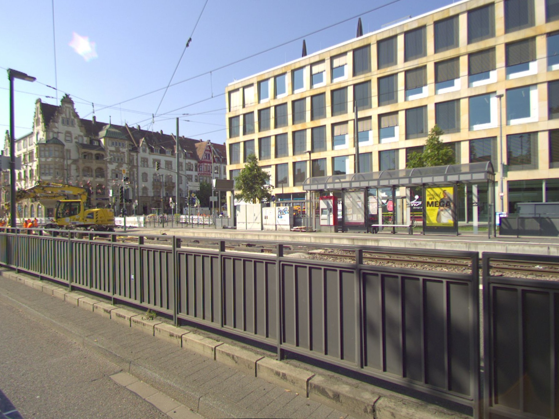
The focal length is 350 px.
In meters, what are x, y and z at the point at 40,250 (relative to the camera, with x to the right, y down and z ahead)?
(-4.52, 0.76, 6.35)

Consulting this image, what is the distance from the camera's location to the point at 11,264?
24.0 ft

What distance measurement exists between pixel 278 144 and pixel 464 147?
21202 millimetres

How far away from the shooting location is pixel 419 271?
8624 millimetres

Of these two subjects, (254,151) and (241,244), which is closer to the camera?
(241,244)

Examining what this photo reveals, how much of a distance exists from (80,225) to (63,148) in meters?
53.2

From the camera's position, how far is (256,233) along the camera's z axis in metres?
19.4

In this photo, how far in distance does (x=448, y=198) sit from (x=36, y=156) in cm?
7913

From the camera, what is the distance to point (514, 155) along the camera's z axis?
29.9 m

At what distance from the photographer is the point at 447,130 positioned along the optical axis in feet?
108

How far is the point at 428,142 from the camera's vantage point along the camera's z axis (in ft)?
110

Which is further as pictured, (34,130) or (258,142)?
(34,130)

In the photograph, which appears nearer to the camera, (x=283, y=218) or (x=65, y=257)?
(x=65, y=257)

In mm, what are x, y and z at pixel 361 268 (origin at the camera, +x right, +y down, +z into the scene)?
(2181, 1541, 9501)

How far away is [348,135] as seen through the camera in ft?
126

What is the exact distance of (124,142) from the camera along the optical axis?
76.8 meters

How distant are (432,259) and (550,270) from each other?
320 centimetres

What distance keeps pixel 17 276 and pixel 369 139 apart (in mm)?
34931

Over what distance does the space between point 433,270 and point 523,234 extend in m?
7.53

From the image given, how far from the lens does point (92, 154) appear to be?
7094 centimetres

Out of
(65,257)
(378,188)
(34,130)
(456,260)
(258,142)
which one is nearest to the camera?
(65,257)

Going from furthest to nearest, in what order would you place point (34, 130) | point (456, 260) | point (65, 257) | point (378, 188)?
1. point (34, 130)
2. point (378, 188)
3. point (456, 260)
4. point (65, 257)

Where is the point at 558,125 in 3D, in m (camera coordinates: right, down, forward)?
(21.30, -6.24, 27.98)
